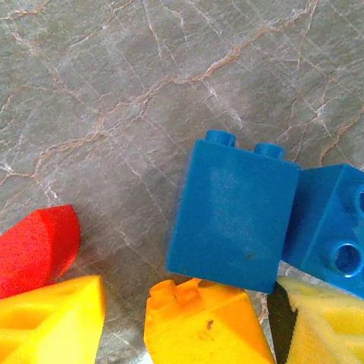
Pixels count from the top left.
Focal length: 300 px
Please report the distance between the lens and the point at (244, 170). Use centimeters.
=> about 8.5cm
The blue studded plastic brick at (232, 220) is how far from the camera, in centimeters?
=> about 8.4cm
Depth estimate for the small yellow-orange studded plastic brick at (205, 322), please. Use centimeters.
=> about 8.1cm
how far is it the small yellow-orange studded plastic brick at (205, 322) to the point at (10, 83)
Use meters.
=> about 0.108m
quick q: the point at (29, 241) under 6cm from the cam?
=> no
